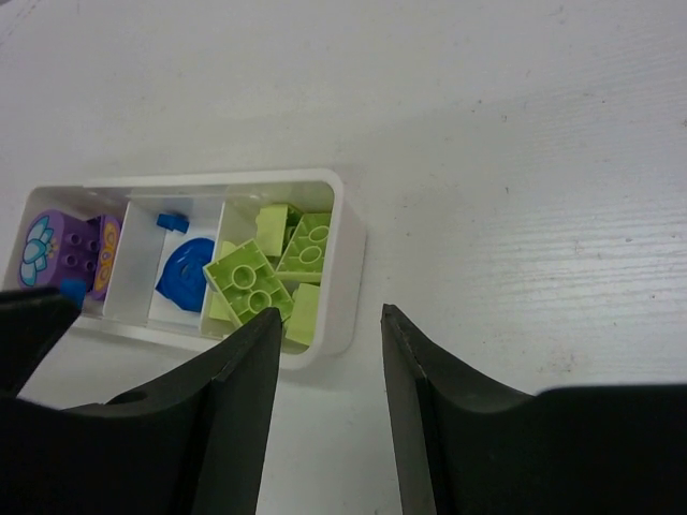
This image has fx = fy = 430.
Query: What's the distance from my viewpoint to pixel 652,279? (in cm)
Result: 19.8 centimetres.
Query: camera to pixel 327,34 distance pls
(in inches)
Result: 12.3 inches.
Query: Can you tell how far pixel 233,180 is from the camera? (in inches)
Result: 9.2 inches.
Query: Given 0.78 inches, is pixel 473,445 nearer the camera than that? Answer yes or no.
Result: No.
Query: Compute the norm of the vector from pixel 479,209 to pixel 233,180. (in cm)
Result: 13.7 centimetres.
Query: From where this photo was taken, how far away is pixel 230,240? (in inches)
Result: 10.4 inches.
